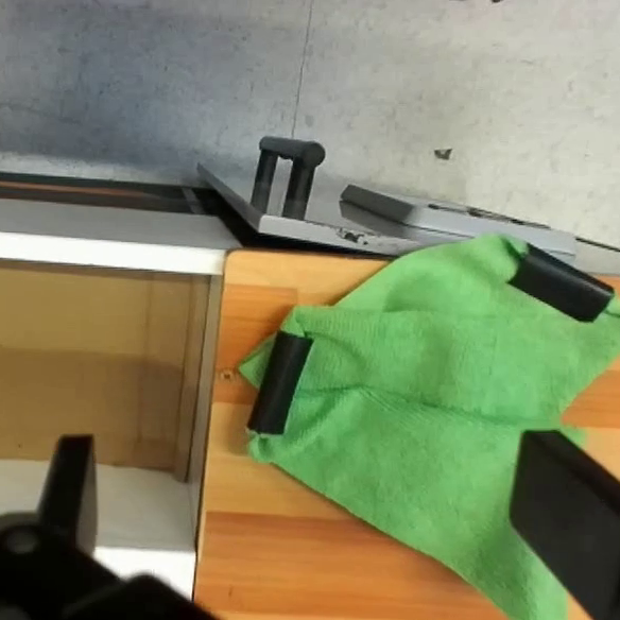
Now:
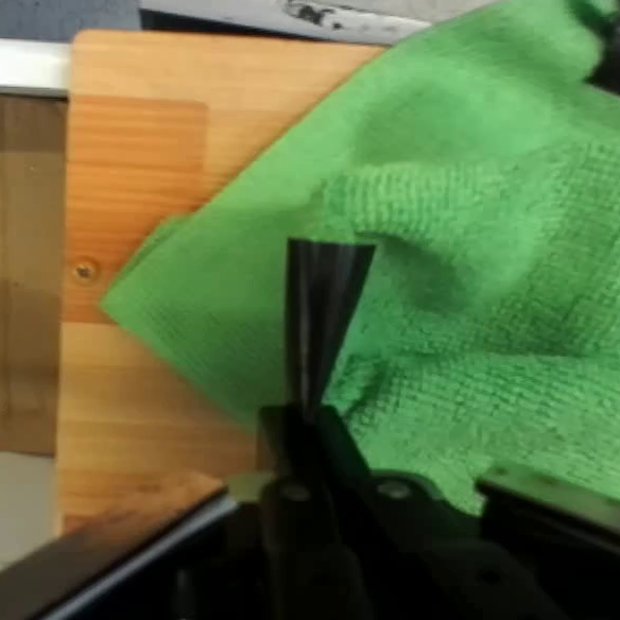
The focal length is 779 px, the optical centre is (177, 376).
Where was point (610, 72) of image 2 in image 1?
[519, 280]
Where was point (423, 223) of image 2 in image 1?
[414, 359]
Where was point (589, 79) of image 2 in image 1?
[509, 282]
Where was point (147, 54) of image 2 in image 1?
[268, 262]
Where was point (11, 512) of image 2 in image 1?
[153, 506]
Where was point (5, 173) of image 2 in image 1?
[150, 292]
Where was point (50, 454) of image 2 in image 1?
[164, 469]
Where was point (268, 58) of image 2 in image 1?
[332, 265]
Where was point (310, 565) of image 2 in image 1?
on the gripper
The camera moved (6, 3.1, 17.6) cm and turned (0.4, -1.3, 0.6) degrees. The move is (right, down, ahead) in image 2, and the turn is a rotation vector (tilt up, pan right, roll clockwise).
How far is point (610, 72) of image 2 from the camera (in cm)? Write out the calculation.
Same point in image 1: (519, 280)
Lens distortion: small
Without the rotation = (519, 280) rotated by (-0.4, 1.3, -0.6) degrees = (539, 281)
Shift in y = 281 − 72 = 209 px
Pixels from centre = 281 − 376 = -95 px
Depth = (focal length × move down − pixels from centre × move ahead) / shift = (779 × 3.1 − (-95) × 17.6) / 209 = (2414.9 − (-1672)) / 209 = 4086.9 / 209 = 19.6 cm
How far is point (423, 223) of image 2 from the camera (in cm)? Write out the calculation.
Same point in image 1: (414, 359)
Lens distortion: small
Without the rotation = (414, 359) rotated by (-0.4, 1.3, -0.6) degrees = (433, 362)
Shift in y = 362 − 223 = 139 px
Pixels from centre = 362 − 376 = -14 px
Depth = (focal length × move down − pixels from centre × move ahead) / shift = (779 × 3.1 − (-14) × 17.6) / 139 = (2414.9 − (-246.4)) / 139 = 2661.3 / 139 = 19.1 cm
